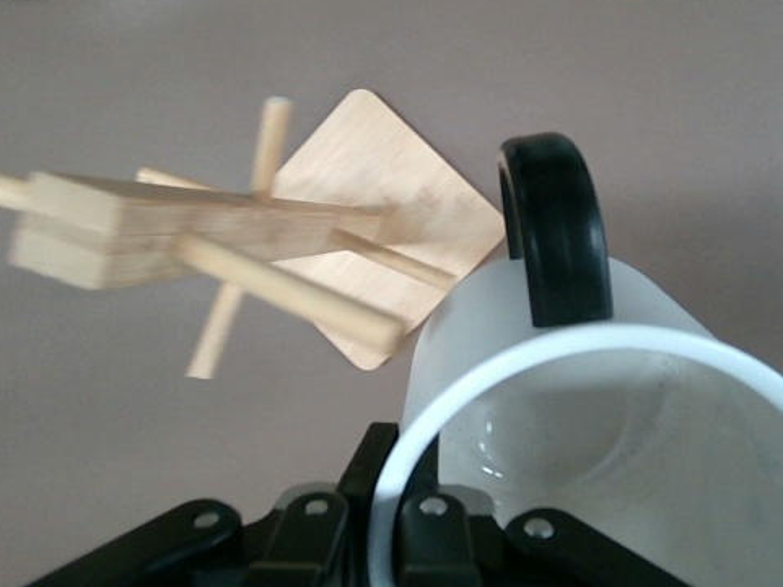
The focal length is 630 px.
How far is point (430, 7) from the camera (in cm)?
48.1
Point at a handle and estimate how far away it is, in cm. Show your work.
Location: (552, 215)
Edge pixels: (542, 133), (567, 322)
Apparent size = sqrt((567 - 542)**2 + (322 - 133)**2) = 191 px
True size ~ 4.0 cm
Depth = focal length * true size / apparent size = 630 * 4.0 / 191 = 13.2 cm
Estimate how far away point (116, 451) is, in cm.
52.1
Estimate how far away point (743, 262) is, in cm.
46.3
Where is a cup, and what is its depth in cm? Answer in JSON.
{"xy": [570, 391], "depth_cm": 20.5}
